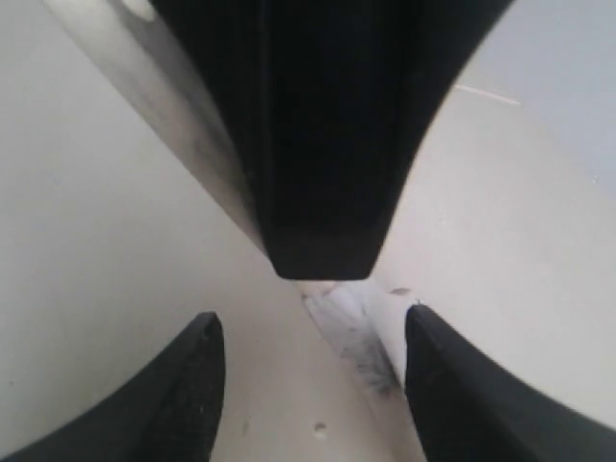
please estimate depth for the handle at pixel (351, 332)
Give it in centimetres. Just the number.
22.9
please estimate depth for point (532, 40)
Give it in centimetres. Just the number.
62.9
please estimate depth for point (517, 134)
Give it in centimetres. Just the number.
54.2
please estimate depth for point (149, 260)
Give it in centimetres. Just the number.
22.5
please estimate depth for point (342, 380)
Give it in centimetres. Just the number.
20.6
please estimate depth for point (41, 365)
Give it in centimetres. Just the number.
17.1
